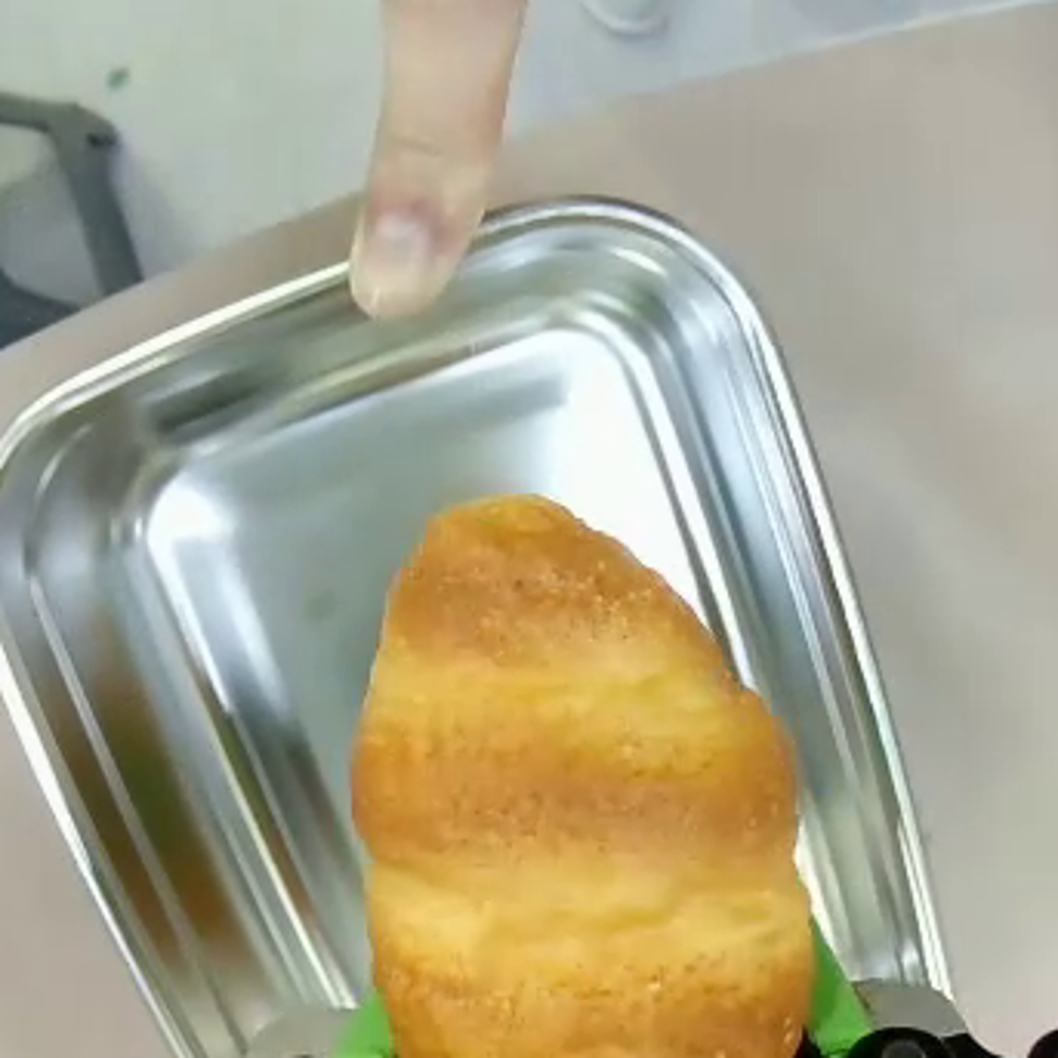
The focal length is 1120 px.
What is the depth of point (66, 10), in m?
1.01
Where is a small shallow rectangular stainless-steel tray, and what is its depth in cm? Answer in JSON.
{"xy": [198, 522], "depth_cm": 20.9}
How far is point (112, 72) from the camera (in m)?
1.03
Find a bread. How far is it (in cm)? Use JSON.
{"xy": [575, 800], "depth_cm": 10.2}
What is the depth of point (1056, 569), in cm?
21.5
